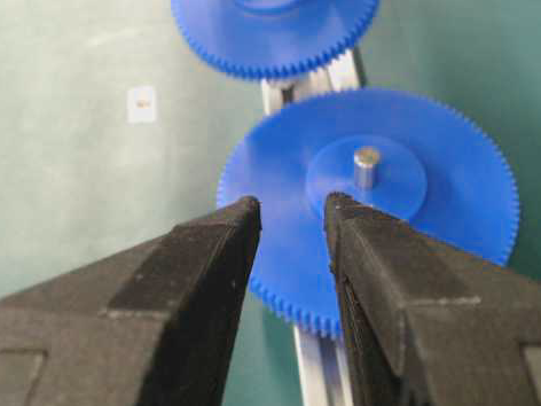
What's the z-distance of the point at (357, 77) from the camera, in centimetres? 47.5 centimetres.
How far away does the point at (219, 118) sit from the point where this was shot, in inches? 19.1 inches.
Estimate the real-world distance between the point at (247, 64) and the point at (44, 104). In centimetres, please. 21.0 centimetres.
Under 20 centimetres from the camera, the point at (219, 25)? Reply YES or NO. NO.
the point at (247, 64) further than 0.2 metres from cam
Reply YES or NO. YES.
